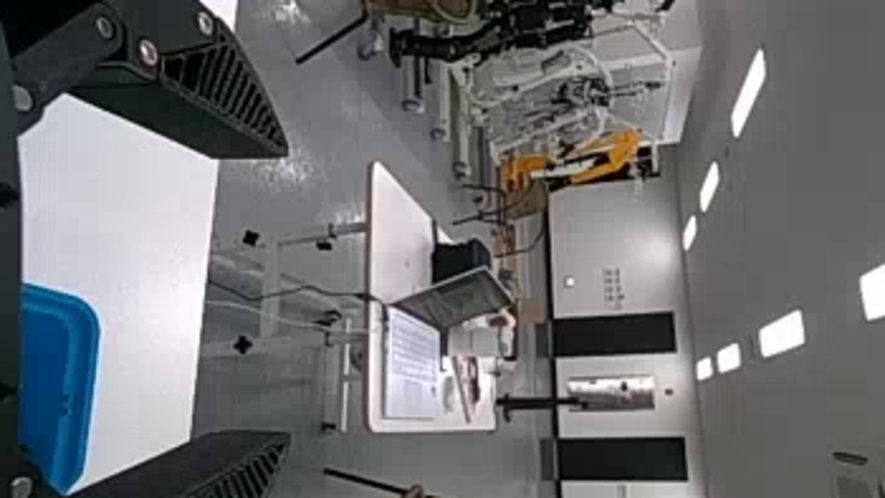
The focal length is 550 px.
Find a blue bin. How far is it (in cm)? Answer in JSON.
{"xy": [61, 324], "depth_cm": 36.1}
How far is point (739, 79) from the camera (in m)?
5.523
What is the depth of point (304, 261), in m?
2.304
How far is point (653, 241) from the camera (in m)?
8.416
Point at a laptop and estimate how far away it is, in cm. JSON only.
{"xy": [471, 297], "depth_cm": 133.6}
